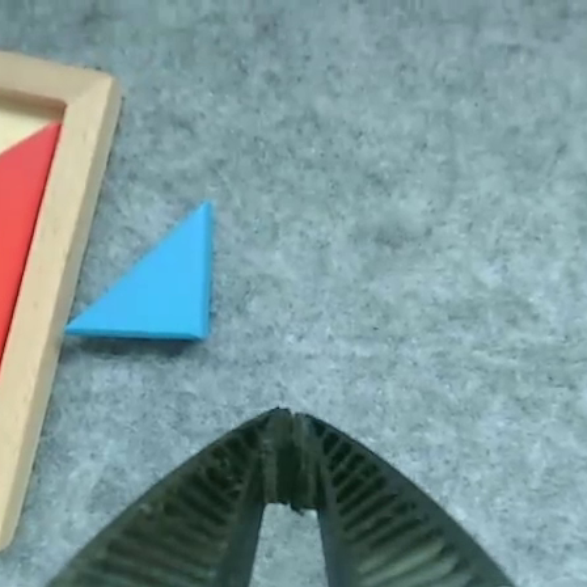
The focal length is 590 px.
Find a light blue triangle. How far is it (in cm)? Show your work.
Pixel: (160, 300)
Opposite edges: (135, 265), (202, 338)
Size in pixels = √((202 - 135)² + (338 - 265)²) = 99 px
True size ≈ 2.5 cm
Depth = focal length × true size / size in pixels = 590 × 2.5 / 99 = 14.9 cm
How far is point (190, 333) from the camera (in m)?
0.144
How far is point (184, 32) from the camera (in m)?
0.160
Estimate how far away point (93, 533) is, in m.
0.149
